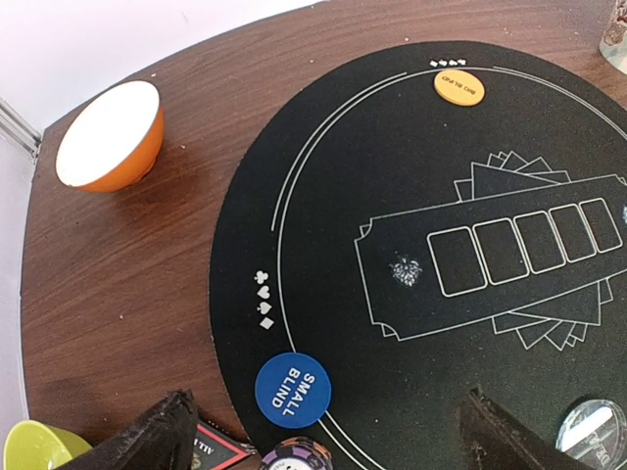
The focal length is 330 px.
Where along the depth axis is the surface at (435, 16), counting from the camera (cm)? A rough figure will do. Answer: 33cm
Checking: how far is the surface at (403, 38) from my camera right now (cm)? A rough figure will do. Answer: 31cm
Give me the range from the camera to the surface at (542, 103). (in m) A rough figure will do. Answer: 0.26m
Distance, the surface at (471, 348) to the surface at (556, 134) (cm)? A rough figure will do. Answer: 21cm
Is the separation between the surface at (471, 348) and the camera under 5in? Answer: no
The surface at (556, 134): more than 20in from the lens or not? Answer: no
